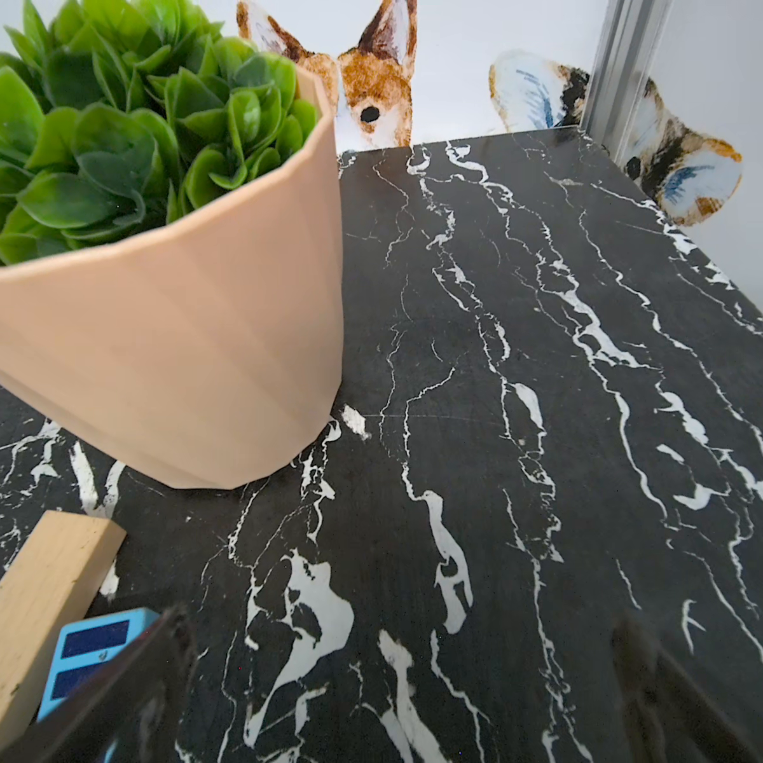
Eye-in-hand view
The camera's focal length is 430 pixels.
<question>Is the plain wooden bar at (9, 634) rightward of where the gripper currently is? Yes or no?</question>
<answer>no</answer>
<question>how far forward must the claw go to be level with the plain wooden bar at (9, 634)</question>
<answer>Roughly 3.2 cm.</answer>
